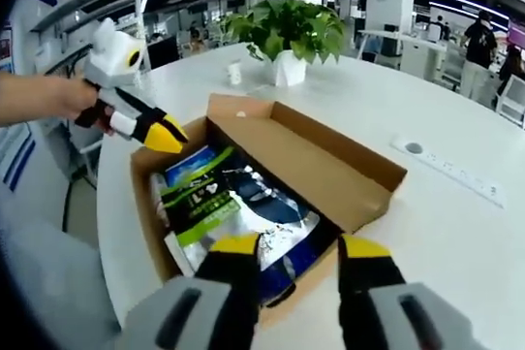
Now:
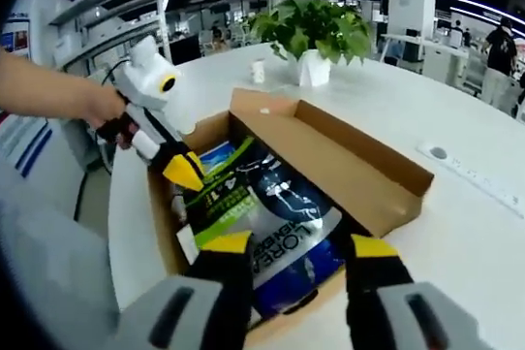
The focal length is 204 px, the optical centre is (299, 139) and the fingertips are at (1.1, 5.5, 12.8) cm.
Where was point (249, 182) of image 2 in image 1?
[231, 188]
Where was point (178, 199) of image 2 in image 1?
[162, 205]
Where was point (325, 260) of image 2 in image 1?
[303, 256]
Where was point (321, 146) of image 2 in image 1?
[295, 147]
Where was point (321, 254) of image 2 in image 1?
[296, 250]
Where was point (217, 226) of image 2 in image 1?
[200, 227]
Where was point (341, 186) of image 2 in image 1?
[316, 186]
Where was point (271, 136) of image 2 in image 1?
[248, 140]
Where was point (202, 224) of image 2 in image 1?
[185, 225]
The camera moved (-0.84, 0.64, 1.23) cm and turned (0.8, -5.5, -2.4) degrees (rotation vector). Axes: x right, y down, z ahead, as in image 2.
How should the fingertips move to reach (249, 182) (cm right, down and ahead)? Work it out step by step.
In image 1: (231, 188)
Lens distortion: small
Corrected for the turn = (231, 188) rotated by (-0.8, 5.5, 2.4) degrees = (250, 187)
Parallax in y = 187 - 182 = 5 px, too small to triangulate
Estimated depth ≈ 20.1 cm
Right of the camera ≈ -5.1 cm
Down from the camera ≈ 4.4 cm
From the fingertips = (right, down, depth) - fingertips = (-5.1, 4.4, 20.1) - (1.1, 5.5, 12.8) = (-6.2, -1.1, 7.3) cm
Would closing now pinch that exact spot? no
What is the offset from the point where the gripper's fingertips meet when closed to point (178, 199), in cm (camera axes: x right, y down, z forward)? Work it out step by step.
In image 1: (162, 205)
Lens distortion: too large to triangulate
Estimated depth ≈ 22.8 cm
Right of the camera ≈ -15.9 cm
Down from the camera ≈ 7.8 cm
From the fingertips = (right, down, depth) - fingertips = (-15.9, 7.8, 22.8) - (1.1, 5.5, 12.8) = (-17.0, 2.3, 10.0) cm
Would closing now pinch that exact spot? no
